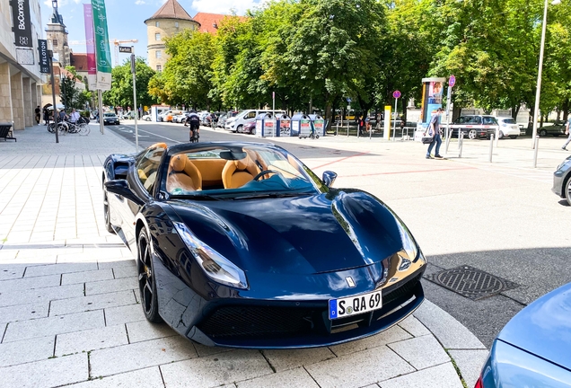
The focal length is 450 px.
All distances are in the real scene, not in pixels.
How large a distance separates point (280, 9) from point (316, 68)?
12.3 meters

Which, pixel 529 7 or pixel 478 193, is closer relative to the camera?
pixel 478 193

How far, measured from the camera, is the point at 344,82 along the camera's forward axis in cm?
3288

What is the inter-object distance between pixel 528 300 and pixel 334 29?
102 feet

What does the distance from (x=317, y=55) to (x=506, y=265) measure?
101ft

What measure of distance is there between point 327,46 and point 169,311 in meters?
32.2

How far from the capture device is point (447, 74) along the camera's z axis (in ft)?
107

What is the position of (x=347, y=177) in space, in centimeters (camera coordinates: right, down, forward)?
(157, -42, 1125)

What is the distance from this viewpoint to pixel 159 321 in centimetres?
318

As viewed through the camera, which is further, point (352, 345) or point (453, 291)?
point (453, 291)

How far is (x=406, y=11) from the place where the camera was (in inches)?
1521

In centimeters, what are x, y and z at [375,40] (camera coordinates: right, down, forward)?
(715, -1213, 3538)

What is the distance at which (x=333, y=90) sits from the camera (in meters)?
32.7

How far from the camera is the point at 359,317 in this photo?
2.59m

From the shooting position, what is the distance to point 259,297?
2.45 metres

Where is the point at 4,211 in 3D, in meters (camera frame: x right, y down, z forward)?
(-4.40, 0.27, 6.98)

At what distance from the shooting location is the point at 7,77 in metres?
28.2

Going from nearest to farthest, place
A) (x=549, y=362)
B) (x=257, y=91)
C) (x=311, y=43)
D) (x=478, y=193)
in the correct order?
(x=549, y=362) → (x=478, y=193) → (x=311, y=43) → (x=257, y=91)

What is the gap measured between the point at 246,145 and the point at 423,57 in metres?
35.2

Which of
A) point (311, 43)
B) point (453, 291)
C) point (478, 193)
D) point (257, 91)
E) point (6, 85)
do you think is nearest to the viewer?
point (453, 291)

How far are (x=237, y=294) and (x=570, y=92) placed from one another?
1563 inches

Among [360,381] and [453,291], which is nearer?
[360,381]

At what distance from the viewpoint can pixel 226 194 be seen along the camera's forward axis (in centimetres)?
368
